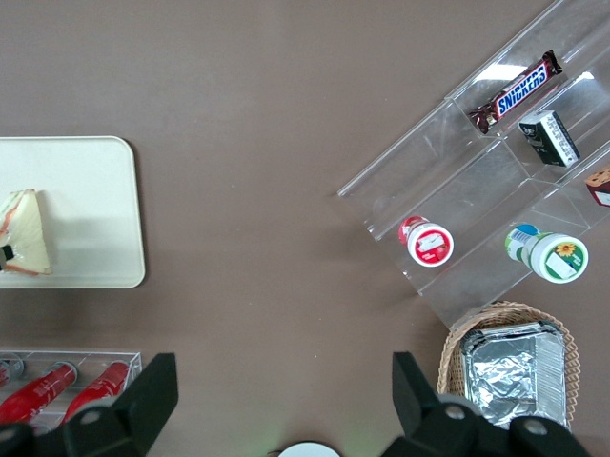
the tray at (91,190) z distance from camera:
0.604 metres
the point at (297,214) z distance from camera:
0.608 metres
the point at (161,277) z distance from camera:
0.636 metres
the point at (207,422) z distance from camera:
0.694 metres
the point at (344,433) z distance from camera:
0.693 metres
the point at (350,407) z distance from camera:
0.680 metres
